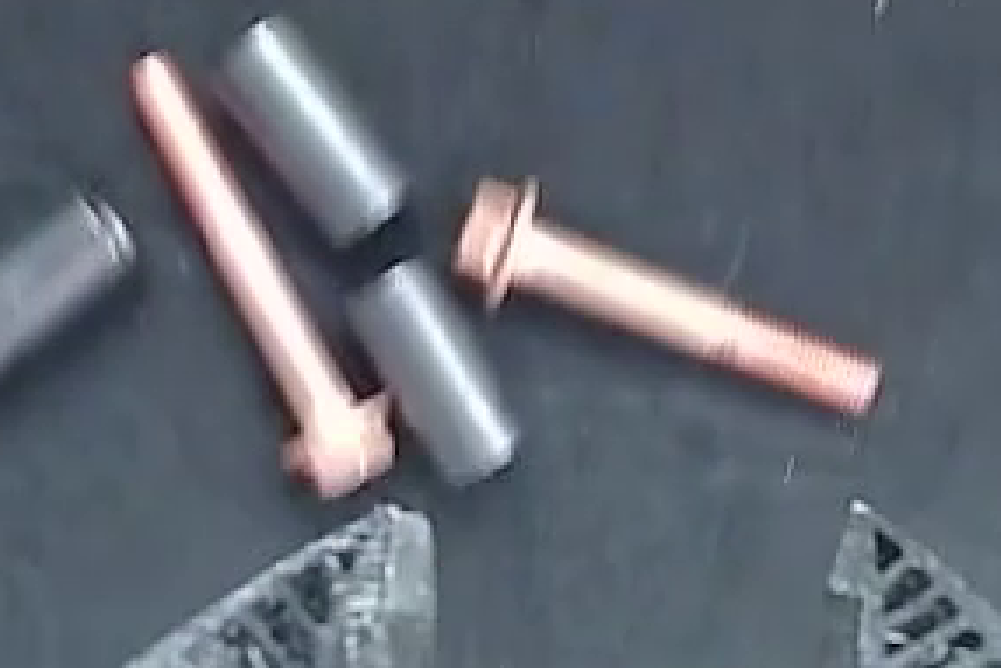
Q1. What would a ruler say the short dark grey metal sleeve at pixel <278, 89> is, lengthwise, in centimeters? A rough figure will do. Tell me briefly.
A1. Estimated 4 centimeters.

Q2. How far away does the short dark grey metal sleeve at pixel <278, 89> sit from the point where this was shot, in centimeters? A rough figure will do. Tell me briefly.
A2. 25 centimeters, roughly.

